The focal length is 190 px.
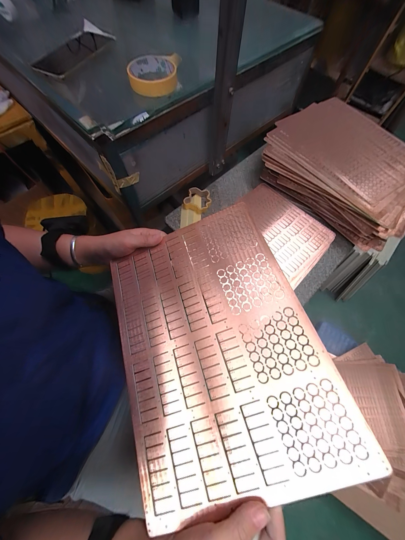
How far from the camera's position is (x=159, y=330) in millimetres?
267

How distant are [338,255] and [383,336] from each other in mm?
712

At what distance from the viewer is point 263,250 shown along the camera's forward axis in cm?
27.1

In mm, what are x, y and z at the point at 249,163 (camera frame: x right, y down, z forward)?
(153, -345, 625)

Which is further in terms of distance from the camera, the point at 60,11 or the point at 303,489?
the point at 60,11

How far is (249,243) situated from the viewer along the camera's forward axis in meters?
0.279

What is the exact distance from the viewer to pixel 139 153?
359mm

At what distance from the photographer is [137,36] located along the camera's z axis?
1.702 ft

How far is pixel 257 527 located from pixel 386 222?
54.3 centimetres

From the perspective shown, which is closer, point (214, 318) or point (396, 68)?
point (214, 318)

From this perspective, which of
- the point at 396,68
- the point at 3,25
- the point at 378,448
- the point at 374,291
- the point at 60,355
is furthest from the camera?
the point at 396,68

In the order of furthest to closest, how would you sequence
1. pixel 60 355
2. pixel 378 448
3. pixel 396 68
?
pixel 396 68, pixel 60 355, pixel 378 448

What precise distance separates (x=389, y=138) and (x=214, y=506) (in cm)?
81.9

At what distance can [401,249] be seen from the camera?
3.410 feet

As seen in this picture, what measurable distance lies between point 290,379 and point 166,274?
0.670 feet

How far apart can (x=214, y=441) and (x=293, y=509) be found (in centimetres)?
157.4

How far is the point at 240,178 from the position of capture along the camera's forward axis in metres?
0.601

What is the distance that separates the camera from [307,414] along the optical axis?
19.7cm

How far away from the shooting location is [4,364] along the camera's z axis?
18.2cm

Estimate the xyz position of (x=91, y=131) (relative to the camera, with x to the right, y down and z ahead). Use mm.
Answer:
(-177, -220, 307)

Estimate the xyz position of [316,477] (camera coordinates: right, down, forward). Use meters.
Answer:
(0.106, 0.193, 0.179)

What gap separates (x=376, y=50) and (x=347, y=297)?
1.537 metres

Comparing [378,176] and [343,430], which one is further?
[378,176]
